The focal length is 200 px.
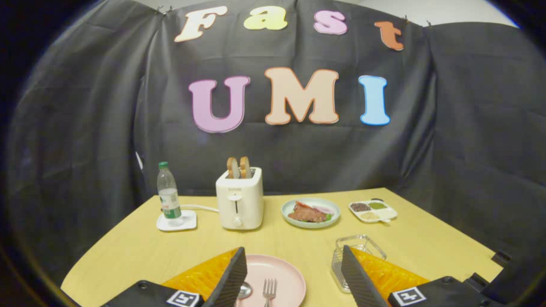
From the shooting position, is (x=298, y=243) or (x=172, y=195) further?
(x=172, y=195)

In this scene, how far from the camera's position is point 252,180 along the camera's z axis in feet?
1.802

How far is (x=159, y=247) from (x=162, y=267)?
0.319 ft

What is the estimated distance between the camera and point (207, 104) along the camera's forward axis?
34.67 inches

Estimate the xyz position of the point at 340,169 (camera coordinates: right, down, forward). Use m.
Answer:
(0.328, 0.089, 0.916)

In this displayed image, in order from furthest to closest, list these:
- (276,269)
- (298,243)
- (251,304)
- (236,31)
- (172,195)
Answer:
1. (236,31)
2. (172,195)
3. (298,243)
4. (276,269)
5. (251,304)

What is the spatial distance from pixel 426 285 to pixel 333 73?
0.992 meters

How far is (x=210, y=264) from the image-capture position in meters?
0.103

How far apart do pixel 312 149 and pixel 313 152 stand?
0.057 feet

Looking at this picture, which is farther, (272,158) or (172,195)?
(272,158)

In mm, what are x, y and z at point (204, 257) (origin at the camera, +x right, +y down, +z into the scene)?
(-183, 289, 402)

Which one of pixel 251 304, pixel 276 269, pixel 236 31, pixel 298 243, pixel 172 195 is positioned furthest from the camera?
pixel 236 31

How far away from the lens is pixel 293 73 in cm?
86.1

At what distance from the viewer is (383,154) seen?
876mm

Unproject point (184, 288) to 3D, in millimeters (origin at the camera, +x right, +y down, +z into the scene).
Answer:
(-51, 78, 71)

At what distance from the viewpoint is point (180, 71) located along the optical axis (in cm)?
85.6

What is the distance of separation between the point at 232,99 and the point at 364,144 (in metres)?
0.686

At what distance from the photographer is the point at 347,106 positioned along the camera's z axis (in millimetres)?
880

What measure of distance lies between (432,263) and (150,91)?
4.576 feet

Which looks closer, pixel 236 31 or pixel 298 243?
pixel 298 243

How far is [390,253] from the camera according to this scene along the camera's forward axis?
366 millimetres

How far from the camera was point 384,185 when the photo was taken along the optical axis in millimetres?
899

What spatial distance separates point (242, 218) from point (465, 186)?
104.8cm
